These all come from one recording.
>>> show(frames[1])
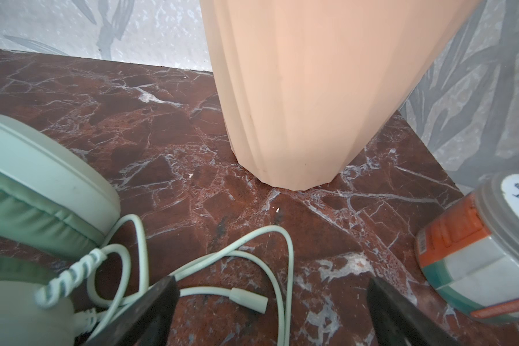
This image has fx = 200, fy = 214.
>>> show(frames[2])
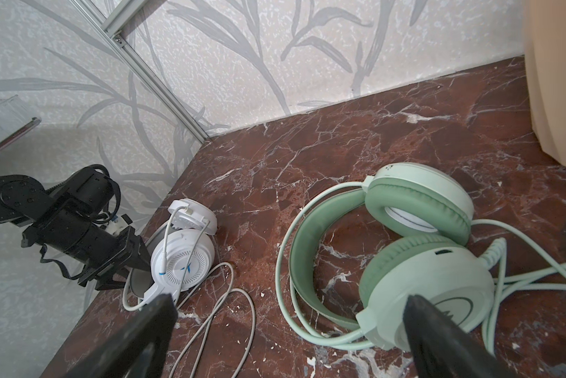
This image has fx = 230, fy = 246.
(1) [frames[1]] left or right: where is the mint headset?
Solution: left
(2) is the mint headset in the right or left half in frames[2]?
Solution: right
